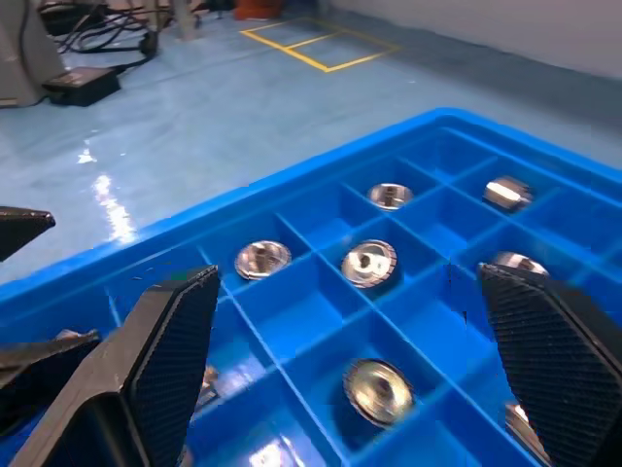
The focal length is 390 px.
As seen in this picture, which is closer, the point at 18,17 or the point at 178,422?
the point at 178,422

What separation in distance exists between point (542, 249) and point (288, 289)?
0.15 metres

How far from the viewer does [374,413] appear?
0.559ft

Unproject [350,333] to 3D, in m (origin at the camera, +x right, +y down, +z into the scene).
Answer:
(0.022, 0.052, 0.199)

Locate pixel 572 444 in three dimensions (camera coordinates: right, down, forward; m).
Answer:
(0.047, 0.038, 0.068)

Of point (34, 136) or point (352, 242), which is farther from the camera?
point (34, 136)

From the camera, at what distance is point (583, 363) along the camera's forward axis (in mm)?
66

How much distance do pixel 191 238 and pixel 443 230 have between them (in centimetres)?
17.3

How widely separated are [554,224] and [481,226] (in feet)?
0.15

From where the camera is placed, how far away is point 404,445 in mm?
166

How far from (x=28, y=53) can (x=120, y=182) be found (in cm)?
31.7

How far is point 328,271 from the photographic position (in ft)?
0.75

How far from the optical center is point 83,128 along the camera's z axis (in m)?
0.53

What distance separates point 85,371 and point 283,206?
19.9cm

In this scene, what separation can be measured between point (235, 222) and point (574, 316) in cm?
19.5

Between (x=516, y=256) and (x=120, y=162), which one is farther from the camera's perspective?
(x=120, y=162)

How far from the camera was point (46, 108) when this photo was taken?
609 mm

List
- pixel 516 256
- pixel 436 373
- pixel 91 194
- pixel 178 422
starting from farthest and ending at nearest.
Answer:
1. pixel 91 194
2. pixel 516 256
3. pixel 436 373
4. pixel 178 422

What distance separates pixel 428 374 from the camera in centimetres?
17.6

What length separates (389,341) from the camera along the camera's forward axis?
0.20m

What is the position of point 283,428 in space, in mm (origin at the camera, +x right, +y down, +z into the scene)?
(-12, 96, 188)

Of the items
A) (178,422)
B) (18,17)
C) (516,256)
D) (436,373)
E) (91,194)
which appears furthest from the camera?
(18,17)

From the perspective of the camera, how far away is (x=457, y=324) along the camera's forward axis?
0.741 feet
